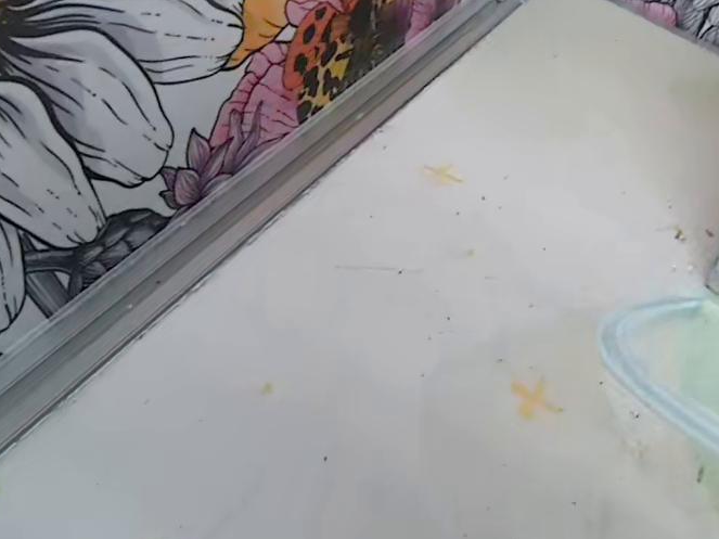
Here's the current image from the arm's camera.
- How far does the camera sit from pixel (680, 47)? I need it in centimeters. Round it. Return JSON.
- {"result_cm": 50}
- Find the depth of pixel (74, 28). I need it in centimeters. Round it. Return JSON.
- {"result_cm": 32}
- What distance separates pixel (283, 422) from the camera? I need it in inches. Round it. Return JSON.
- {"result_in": 13}
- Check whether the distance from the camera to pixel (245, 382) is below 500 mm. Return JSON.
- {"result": true}
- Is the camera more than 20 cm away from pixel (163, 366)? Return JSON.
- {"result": true}
